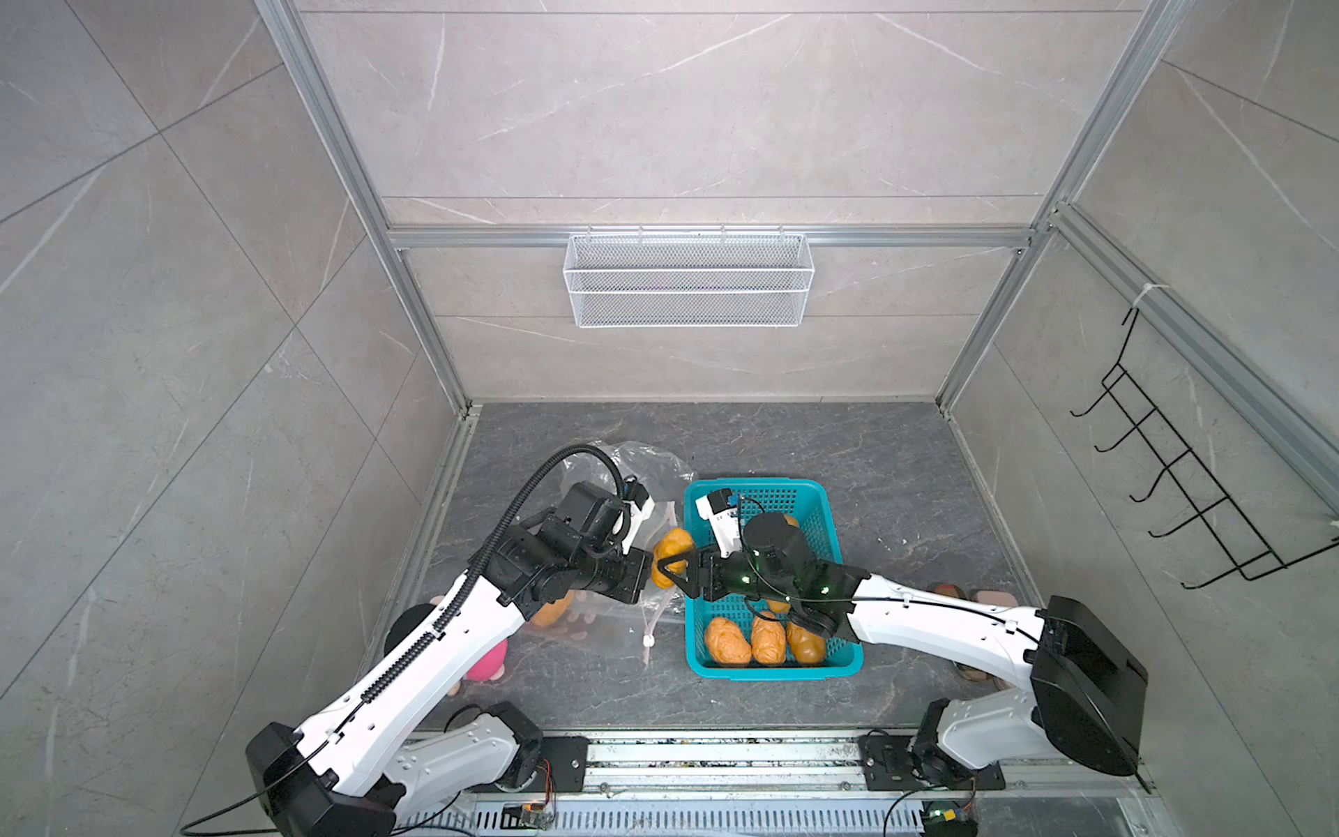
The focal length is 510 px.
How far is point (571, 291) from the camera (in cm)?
89.3
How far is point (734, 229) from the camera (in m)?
0.924
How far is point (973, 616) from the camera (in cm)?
49.1
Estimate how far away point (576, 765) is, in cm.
74.6
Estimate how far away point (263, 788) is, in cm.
39.4
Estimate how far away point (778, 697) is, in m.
0.817
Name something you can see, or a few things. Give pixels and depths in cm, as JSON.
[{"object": "black wire hook rack", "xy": [1126, 392], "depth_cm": 78.8}, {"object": "metal base rail", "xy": [634, 785], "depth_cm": 74.3}]
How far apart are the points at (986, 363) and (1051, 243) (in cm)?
28.6
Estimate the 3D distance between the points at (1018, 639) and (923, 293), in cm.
79.3
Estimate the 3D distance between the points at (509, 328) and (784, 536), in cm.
79.1
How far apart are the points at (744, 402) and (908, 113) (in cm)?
63.7
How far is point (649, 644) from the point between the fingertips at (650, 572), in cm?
10.0
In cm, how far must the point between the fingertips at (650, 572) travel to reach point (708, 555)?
10.5
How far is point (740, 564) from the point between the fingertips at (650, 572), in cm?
13.7
